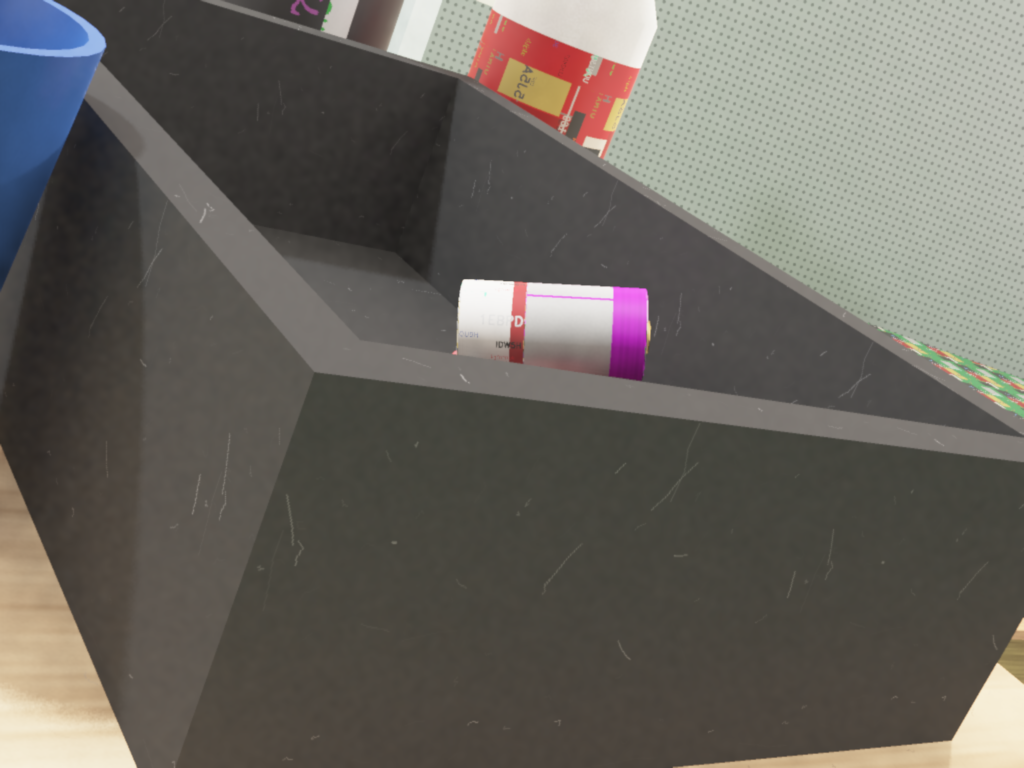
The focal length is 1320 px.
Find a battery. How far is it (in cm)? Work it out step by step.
Pixel: (556, 326)
Edge pixels: (458, 320), (649, 335)
Apparent size = sqrt((649 - 458)^2 + (335 - 320)^2) = 192 px
Physical size: about 5.0 cm
Distance from the camera = focal length * physical size / apparent size = 1320 * 5.0 / 192 = 34.4 cm
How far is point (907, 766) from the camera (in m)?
0.296
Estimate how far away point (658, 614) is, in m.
0.234
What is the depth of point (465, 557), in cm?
20.2
